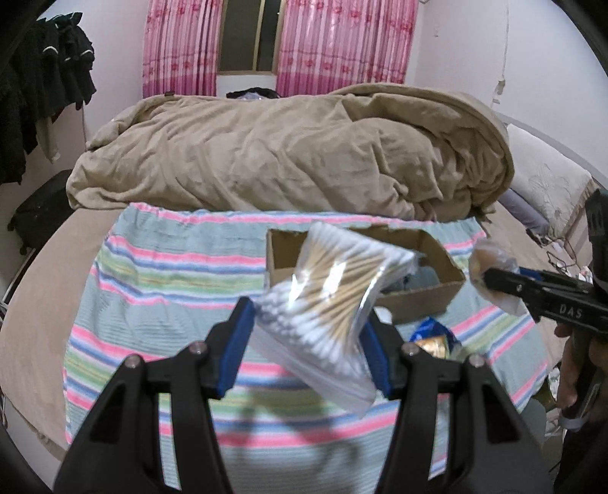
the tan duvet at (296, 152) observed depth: 43 centimetres
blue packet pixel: (431, 331)
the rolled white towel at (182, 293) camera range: not found
